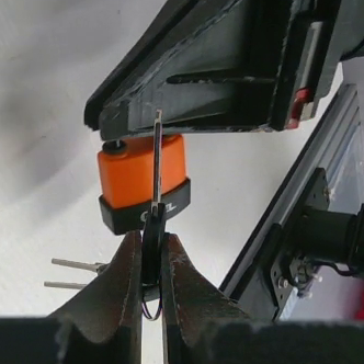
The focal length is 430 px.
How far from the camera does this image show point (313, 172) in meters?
0.587

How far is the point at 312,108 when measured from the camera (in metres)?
0.205

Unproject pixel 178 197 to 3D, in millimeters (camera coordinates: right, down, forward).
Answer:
(-2, 7, 195)

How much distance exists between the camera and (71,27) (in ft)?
0.799

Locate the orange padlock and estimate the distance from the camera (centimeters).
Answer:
(134, 172), 19.0 centimeters

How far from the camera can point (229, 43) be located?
7.37 inches

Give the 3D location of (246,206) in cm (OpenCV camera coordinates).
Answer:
(6.4, 2.5, 44.1)

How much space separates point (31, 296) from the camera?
234mm

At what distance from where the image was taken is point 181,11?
0.598 feet

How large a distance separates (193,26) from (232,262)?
29.6 cm

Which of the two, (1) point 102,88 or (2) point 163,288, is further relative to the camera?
(1) point 102,88

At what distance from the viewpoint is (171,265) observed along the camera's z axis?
0.109m

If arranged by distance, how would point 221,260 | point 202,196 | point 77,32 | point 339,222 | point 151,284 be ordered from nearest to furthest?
1. point 151,284
2. point 77,32
3. point 202,196
4. point 221,260
5. point 339,222

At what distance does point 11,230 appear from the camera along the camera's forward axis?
0.220m

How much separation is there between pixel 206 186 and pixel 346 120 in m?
0.418

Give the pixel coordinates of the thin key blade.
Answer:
(157, 163)

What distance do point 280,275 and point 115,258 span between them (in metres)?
0.418

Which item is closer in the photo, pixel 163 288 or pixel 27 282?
pixel 163 288

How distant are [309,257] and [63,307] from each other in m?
0.483
